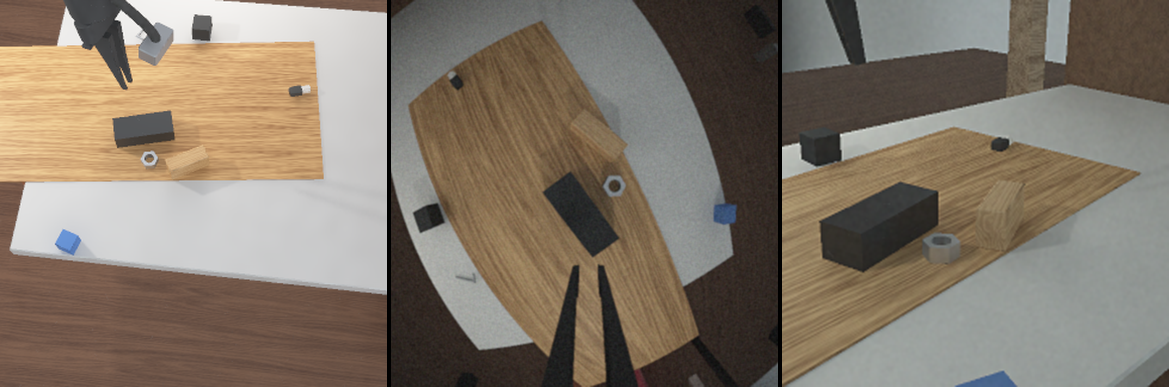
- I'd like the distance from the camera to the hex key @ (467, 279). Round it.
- Somewhere near 0.26 m.
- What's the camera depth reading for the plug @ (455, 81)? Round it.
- Maybe 0.23 m.
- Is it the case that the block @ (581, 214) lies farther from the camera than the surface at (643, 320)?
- nope
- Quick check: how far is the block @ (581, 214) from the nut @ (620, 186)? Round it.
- Estimated: 0.06 m.
